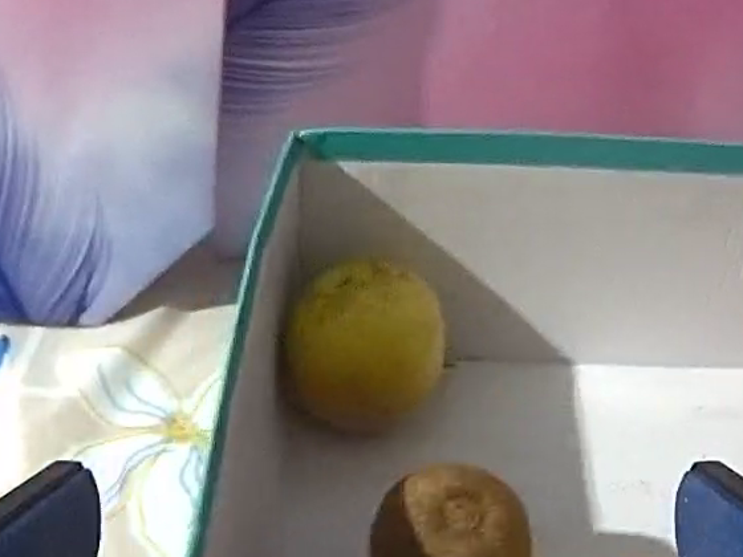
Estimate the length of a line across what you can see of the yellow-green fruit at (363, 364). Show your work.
Actual size ≈ 6.4 cm
Edge pixels: (363, 259), (363, 433)
Size in the image = 433 - 259 = 174 px
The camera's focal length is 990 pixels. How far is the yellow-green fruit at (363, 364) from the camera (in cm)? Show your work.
Distance = focal length × actual size / size in the image = 990 × 6.4 / 174 = 36.4 cm
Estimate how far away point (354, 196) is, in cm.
36.4
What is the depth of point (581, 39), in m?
0.432
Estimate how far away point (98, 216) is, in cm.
40.3
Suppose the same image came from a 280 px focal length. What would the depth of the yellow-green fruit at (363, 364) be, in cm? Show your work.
Distance = focal length × actual size / size in the image = 280 × 6.4 / 174 = 10.3 cm
